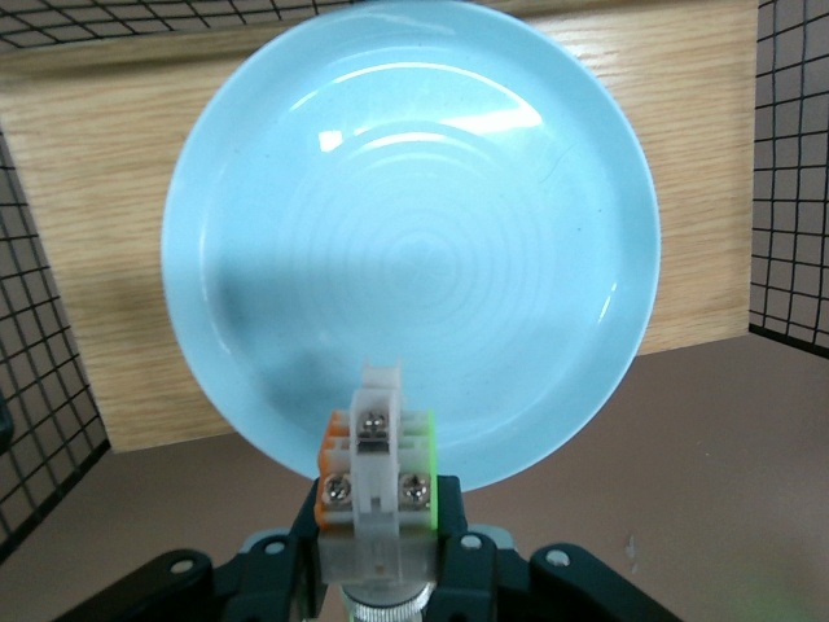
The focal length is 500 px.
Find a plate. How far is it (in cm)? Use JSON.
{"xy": [416, 233], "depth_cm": 20.1}
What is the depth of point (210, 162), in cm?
17.4
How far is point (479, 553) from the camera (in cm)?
11.2
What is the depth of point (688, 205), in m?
0.218
